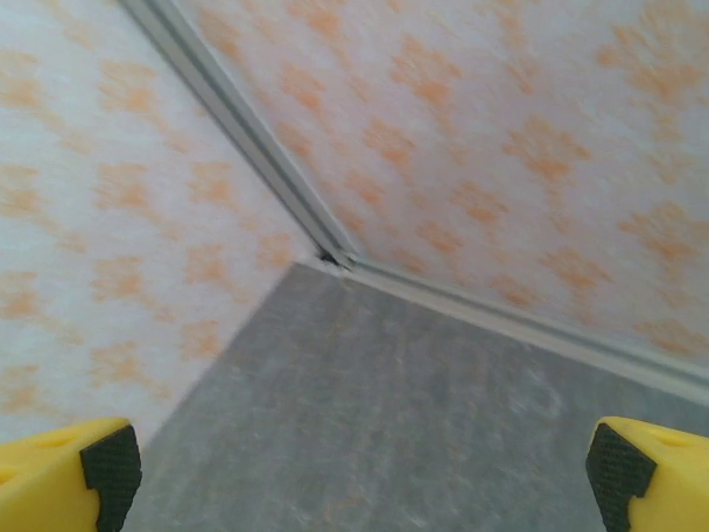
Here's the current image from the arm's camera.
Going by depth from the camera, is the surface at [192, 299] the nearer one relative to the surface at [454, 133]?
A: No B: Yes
A: No
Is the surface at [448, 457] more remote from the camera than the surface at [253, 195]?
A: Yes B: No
B: No
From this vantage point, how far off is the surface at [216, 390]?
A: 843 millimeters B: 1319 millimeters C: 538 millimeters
C: 538 millimeters
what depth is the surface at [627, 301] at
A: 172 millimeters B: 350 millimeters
B: 350 millimeters
